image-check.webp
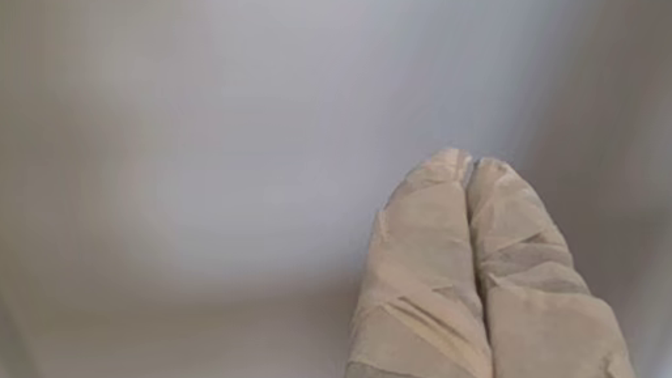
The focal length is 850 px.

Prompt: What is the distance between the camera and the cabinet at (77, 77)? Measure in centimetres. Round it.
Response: 39

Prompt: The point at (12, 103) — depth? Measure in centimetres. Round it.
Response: 40

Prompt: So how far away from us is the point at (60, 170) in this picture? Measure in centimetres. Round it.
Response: 43

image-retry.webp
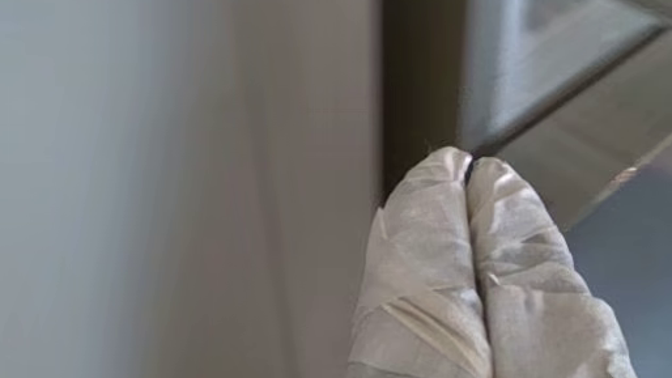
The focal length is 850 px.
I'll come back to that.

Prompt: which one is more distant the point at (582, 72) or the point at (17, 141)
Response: point at (582, 72)

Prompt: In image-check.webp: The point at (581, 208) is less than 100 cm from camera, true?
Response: Yes.

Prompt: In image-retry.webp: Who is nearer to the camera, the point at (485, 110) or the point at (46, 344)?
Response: point at (46, 344)

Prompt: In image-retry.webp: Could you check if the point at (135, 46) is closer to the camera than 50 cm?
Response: Yes.

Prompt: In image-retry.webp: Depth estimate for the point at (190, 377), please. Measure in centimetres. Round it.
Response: 42

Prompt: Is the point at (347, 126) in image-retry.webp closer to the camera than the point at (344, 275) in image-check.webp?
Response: Yes.

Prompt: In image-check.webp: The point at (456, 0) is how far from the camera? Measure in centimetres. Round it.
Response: 41

